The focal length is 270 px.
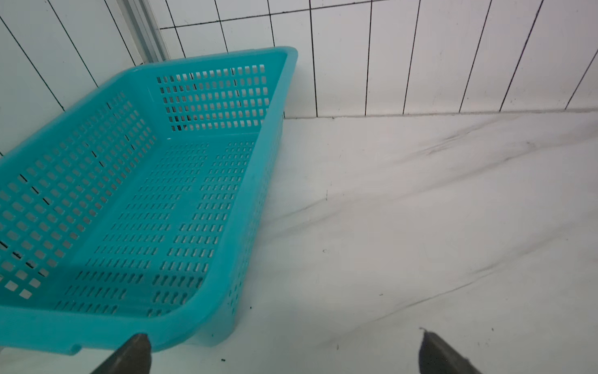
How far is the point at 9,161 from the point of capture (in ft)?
0.742

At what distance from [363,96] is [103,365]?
41.2 cm

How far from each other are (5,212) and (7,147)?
6.6cm

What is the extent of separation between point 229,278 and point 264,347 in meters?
0.101

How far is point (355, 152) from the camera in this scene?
1.086 feet

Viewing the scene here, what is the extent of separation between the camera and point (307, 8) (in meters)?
0.377

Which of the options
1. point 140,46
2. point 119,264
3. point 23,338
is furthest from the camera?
point 140,46

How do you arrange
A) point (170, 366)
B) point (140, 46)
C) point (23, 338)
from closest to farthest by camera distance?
1. point (23, 338)
2. point (170, 366)
3. point (140, 46)

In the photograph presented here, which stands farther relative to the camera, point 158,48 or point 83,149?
point 158,48

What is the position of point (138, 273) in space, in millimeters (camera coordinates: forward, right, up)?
(248, -153, -77)

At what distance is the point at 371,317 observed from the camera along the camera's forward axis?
201mm

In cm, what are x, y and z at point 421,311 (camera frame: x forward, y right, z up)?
(20.1, 8.6, -8.3)

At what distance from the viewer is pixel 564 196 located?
255 mm

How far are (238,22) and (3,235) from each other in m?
0.363

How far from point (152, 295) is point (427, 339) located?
8.88 inches

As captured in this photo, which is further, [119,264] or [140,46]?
[140,46]

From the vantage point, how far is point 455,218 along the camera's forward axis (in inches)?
9.91

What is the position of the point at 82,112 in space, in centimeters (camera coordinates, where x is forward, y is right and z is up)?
(29.5, -24.9, 8.0)

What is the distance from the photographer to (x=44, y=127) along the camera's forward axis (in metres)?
0.267

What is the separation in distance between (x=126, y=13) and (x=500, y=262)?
1.687 ft

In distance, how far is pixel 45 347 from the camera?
10.6 cm

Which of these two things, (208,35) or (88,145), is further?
(208,35)

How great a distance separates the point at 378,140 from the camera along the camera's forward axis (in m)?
0.339
